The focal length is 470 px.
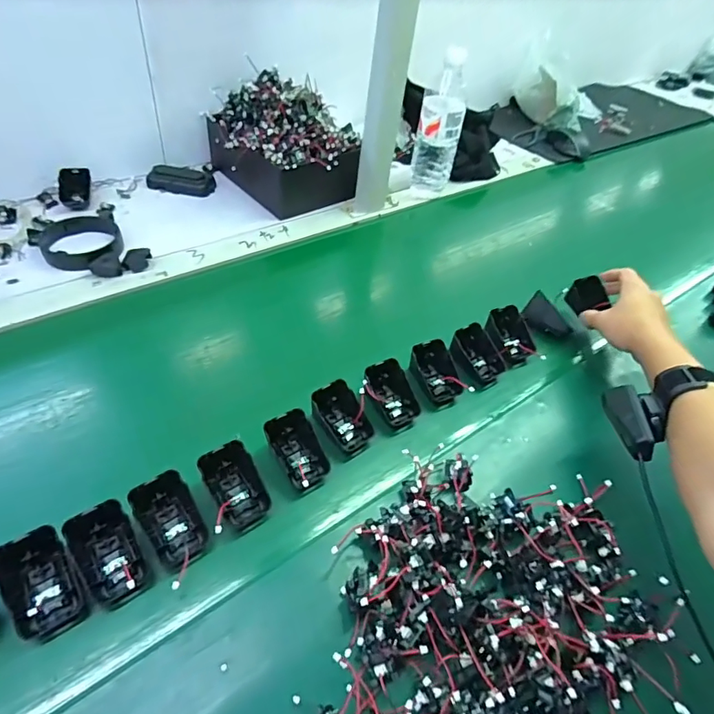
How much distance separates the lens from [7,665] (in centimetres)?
32.8

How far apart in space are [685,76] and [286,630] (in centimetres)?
223.3

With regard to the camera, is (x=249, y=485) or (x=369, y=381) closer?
(x=249, y=485)

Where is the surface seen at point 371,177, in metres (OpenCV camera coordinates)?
(0.023, -0.290, 0.762)

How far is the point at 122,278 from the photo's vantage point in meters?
0.61

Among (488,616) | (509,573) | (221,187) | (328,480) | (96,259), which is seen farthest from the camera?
(221,187)

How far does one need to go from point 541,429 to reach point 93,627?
450 millimetres

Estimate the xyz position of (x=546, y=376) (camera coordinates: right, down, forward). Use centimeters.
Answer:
(23.8, 2.5, 59.6)

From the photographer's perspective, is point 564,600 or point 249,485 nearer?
point 564,600

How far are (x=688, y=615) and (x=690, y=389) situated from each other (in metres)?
0.18

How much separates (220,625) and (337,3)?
0.84 metres

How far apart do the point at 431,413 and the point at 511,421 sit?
0.09 m

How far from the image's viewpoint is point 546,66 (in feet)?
3.71

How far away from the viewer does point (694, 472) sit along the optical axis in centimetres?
36.5

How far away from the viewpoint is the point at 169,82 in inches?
29.07

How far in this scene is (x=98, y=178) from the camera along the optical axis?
75.7 centimetres

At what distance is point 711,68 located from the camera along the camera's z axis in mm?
1768

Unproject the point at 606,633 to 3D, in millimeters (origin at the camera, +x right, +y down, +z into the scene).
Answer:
(196, 217, 372)

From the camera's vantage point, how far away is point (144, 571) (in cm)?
37.7

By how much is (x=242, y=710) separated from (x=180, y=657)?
57 mm

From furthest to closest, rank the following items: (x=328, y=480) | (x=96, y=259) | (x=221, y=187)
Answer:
(x=221, y=187), (x=96, y=259), (x=328, y=480)

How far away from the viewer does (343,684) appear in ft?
1.12

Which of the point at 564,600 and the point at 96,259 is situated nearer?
the point at 564,600
